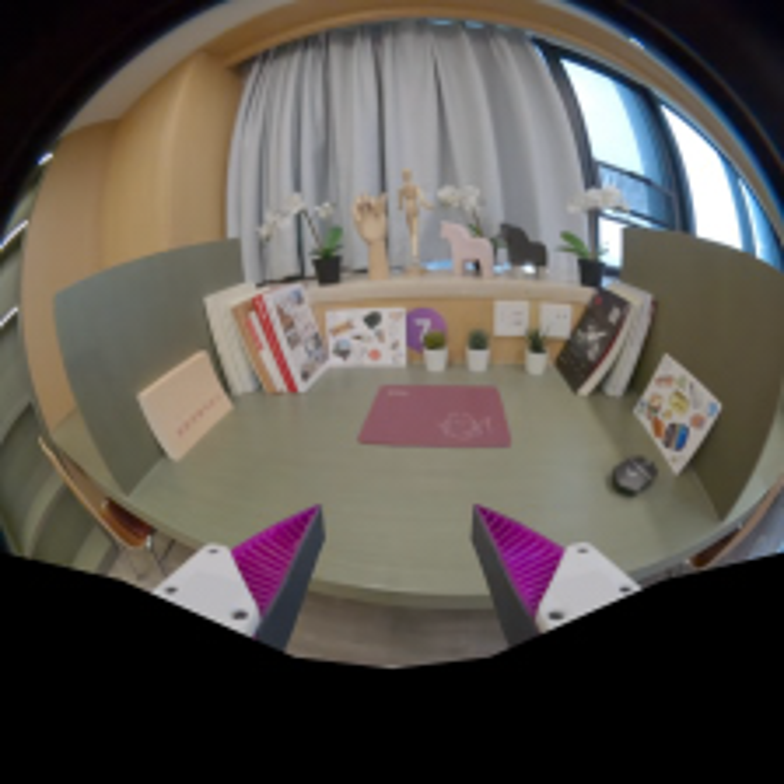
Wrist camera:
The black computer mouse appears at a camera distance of 33.7 cm.
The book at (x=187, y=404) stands 13.4 cm high.
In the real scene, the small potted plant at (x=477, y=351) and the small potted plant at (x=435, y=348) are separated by 10.3 cm, point to point.
